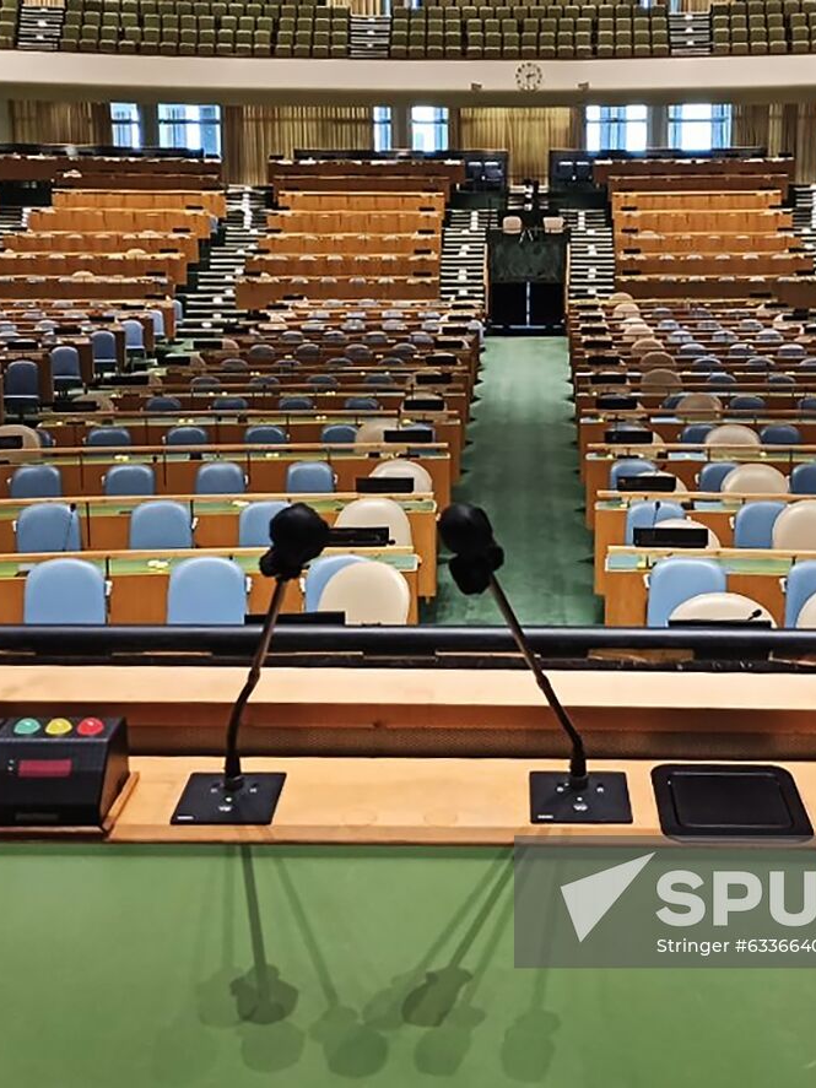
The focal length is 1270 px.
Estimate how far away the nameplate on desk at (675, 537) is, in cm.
520.7
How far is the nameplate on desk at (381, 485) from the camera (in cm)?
598.8
